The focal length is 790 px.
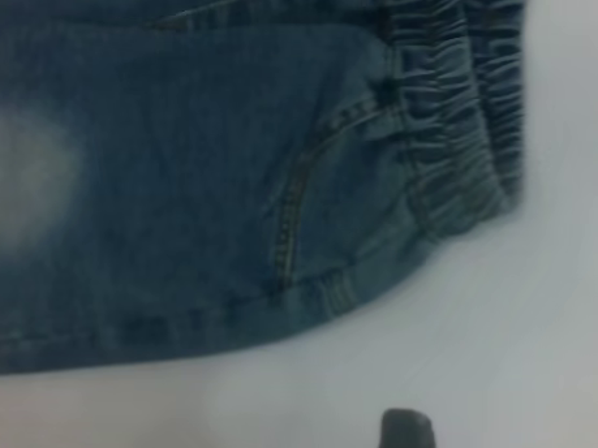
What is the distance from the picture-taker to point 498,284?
37.5 centimetres

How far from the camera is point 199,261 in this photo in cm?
43.3

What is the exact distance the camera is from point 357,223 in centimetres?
39.7

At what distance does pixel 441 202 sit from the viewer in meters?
0.379

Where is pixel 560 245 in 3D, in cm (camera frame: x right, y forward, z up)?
(12.3, 36.7, -1.0)

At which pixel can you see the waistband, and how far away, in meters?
(459, 76), 0.388 meters

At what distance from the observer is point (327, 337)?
0.402m

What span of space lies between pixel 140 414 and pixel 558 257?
0.236 m

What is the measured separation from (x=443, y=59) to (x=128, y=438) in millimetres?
261

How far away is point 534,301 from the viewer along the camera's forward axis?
0.367 meters

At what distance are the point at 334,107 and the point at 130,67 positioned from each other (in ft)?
0.458

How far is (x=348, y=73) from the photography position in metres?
0.413

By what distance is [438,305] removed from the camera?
0.384 meters

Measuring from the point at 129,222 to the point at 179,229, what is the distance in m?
0.033

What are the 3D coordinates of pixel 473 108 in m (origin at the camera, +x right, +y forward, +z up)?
(0.084, 0.382, 0.056)
